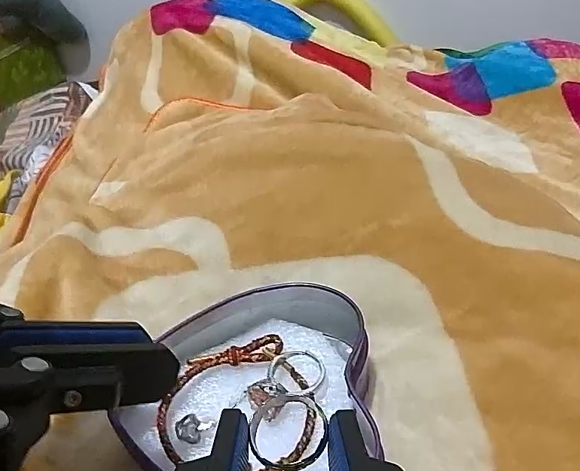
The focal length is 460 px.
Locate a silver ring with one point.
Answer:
[286, 433]

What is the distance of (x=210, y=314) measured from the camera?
181mm

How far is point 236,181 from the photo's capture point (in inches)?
10.47

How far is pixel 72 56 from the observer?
5.304 feet

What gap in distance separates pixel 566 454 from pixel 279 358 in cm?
11.7

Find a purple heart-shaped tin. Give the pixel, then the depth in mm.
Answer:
[360,375], 158 mm

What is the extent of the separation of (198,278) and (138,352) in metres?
0.110

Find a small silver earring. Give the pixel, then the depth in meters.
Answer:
[188,427], 0.149 meters

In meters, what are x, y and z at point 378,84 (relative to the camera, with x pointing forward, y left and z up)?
(0.557, -0.109, 0.192)

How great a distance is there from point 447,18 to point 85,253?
127.0 centimetres

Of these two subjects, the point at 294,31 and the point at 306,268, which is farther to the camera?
the point at 294,31

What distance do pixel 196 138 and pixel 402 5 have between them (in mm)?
1146

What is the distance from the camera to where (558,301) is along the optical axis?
0.627 ft

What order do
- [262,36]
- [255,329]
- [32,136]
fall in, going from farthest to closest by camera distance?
[32,136] > [262,36] > [255,329]

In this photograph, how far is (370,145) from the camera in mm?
275

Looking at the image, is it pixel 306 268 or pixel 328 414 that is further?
pixel 306 268

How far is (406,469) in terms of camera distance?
5.70 inches

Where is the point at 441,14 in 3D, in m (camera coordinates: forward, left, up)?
(1.187, -0.427, 0.650)

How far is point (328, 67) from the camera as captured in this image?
0.502 metres

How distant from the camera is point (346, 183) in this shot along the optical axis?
0.830ft
